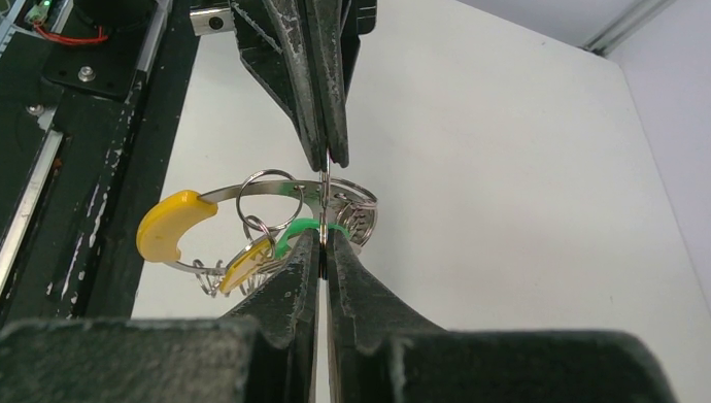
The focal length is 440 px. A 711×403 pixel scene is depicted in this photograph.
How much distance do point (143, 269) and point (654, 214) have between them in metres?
0.683

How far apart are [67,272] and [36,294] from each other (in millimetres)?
24

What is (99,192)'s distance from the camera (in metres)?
0.353

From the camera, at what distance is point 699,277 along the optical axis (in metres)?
0.642

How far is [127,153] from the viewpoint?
381mm

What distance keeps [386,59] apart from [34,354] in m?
0.577

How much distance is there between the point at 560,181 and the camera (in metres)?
0.609

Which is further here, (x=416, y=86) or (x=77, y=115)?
(x=416, y=86)

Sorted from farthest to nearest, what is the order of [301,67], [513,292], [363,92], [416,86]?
[416,86], [363,92], [513,292], [301,67]

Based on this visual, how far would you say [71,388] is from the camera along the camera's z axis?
30 mm

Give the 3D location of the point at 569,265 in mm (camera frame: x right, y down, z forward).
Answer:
(256, 77, 549)

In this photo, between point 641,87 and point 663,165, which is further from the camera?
point 641,87

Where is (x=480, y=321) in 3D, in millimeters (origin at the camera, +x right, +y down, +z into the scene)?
(126, 121, 462)

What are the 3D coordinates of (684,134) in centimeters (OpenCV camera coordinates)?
(49.8, -10.2, 69.4)

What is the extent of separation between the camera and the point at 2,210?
316mm

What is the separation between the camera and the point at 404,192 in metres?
0.491

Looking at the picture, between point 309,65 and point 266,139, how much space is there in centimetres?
32.0

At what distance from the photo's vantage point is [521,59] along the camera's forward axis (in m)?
0.697

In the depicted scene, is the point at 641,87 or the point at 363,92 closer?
the point at 363,92

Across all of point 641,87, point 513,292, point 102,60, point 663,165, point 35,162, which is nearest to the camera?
point 35,162

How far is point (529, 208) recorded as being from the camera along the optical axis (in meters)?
0.562

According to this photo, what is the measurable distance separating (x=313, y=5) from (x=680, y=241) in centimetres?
72.3

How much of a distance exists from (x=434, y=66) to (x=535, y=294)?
31.6 cm
